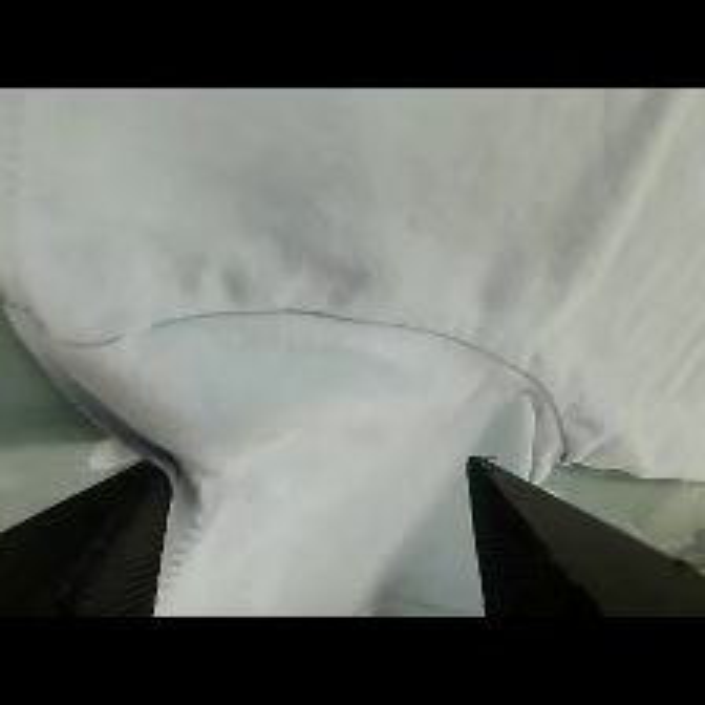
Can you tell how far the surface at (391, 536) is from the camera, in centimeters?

26.7 cm

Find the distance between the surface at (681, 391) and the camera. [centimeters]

32.6 cm

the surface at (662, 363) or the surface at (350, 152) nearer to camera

The surface at (350, 152)

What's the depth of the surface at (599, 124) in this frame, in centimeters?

19.5 cm

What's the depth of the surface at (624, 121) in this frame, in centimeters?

19.9 cm

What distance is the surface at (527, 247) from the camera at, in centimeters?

20.9 cm

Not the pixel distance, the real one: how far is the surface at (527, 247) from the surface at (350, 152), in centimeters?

7.1 cm

